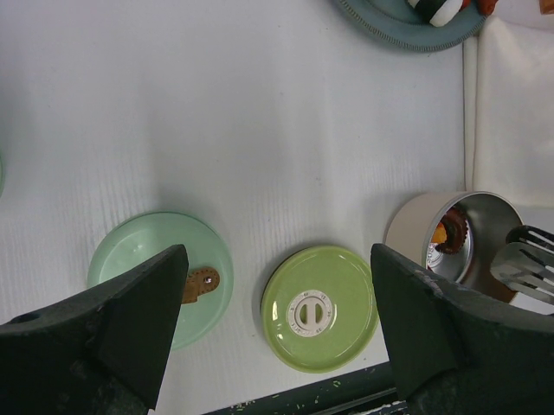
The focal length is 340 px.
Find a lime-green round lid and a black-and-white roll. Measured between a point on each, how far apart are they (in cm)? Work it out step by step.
Lime-green round lid: at (320, 319), depth ≈ 30.3 cm
Black-and-white roll: at (439, 13), depth ≈ 30.0 cm
Offset across the image ≈ 29.5 cm
Depth offset = 30.3 − 30.0 = 0.3 cm
Total distance = √(offset across the image² + depth offset²) = √(29.5² + 0.3²) = 29.5 cm
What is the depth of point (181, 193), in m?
0.271
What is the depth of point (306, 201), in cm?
30.5
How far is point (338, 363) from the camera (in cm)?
30.7
